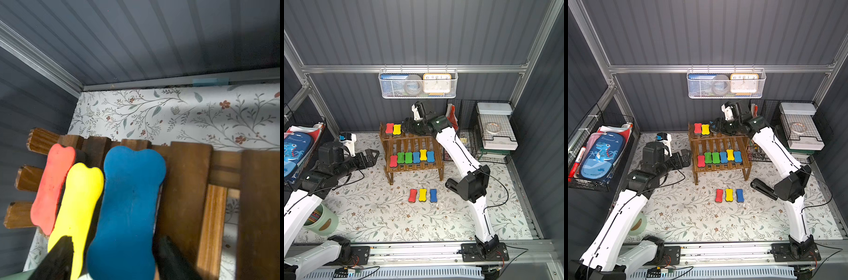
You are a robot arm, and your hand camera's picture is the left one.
Operator: how far till the fingertips are even with the blue eraser located at x=127, y=209
(in inches) Number only.
Robot: 0.4
Operator: How far must the end effector travel sideways and vertically to aim directly at the blue eraser located at x=127, y=209 (inches)?
Robot: right 0.2 / up 0.6
